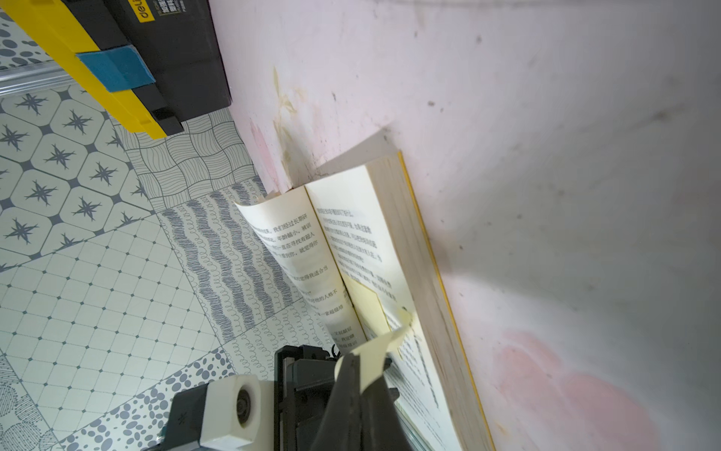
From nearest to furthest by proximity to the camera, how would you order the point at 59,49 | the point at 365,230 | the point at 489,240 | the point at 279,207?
1. the point at 489,240
2. the point at 365,230
3. the point at 279,207
4. the point at 59,49

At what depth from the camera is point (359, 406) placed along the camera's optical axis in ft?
0.235

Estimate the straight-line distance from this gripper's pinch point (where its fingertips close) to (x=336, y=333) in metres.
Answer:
0.159

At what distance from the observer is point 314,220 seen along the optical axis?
22.3cm

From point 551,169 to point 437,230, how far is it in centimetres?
5.1

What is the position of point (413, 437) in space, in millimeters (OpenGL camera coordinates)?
(54, -193, -241)

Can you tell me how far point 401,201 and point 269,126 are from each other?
258mm

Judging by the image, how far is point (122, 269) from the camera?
0.594m

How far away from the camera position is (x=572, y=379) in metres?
0.078

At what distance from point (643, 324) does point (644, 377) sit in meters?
0.015

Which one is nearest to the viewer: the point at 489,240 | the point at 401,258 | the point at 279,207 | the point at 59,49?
the point at 489,240

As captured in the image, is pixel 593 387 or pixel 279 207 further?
pixel 279 207

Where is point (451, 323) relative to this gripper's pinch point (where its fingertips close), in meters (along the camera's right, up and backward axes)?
(0.046, 0.004, -0.029)

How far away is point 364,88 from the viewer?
0.111 m

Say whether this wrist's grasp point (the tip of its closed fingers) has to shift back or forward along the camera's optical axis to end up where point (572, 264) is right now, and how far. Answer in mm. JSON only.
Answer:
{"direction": "back", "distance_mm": 31}

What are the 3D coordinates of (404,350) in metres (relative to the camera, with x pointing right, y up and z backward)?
(0.030, -0.076, -0.159)

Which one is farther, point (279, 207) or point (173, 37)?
point (173, 37)

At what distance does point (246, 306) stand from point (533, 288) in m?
0.744

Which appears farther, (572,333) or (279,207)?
(279,207)

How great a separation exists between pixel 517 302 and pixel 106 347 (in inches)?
33.03

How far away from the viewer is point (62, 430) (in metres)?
0.548

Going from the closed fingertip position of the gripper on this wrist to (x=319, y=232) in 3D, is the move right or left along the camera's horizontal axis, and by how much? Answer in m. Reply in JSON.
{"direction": "left", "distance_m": 0.034}

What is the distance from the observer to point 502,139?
67mm

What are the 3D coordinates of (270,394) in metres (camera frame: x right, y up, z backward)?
(-0.074, -0.138, -0.215)

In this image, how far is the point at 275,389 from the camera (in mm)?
219

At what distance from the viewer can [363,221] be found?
0.132 meters

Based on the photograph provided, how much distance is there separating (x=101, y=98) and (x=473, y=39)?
51.1 centimetres
